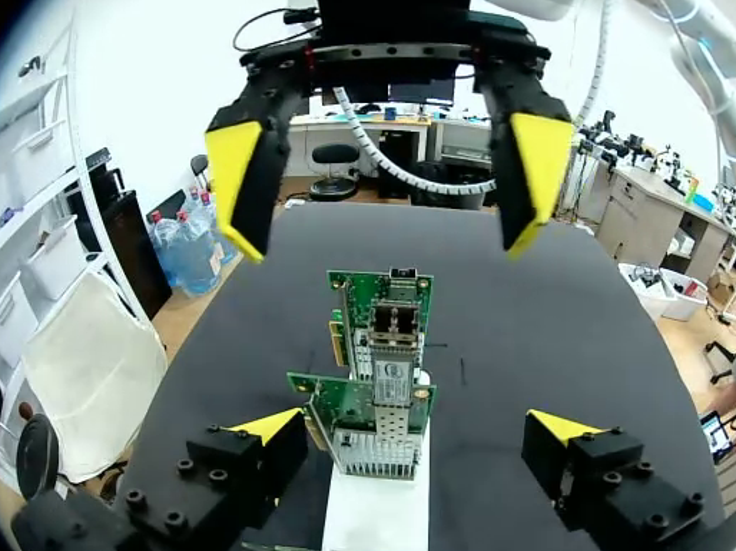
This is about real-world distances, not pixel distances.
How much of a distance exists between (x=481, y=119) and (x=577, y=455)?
2.673 metres

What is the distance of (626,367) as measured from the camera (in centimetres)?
26.2

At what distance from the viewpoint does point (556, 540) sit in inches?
5.26

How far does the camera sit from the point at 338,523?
170mm

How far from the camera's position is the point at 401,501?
0.602ft

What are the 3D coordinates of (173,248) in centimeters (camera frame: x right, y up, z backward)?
(-113.9, 18.3, -149.2)

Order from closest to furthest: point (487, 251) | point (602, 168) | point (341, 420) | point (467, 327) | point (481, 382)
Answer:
1. point (341, 420)
2. point (481, 382)
3. point (467, 327)
4. point (487, 251)
5. point (602, 168)

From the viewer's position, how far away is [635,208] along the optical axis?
125.0 centimetres

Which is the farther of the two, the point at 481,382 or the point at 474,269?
the point at 474,269

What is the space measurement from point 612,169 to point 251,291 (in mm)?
2151

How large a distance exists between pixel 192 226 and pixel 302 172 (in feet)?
6.094

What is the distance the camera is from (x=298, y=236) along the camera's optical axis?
53.5 centimetres

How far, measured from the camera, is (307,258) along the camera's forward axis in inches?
18.71

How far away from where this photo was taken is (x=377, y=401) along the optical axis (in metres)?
0.122

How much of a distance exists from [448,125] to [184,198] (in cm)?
231.5

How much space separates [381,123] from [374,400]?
2248mm

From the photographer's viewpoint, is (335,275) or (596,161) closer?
(335,275)

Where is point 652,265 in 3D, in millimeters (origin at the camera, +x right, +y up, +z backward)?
(1875, 128, -1346)

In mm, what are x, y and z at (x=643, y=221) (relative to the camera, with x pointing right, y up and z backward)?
(1621, 388, -1224)

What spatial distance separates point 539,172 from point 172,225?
1941 millimetres

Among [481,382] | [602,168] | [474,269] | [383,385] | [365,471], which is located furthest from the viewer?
[602,168]

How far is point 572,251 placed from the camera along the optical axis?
0.484 metres

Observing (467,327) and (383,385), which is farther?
(467,327)
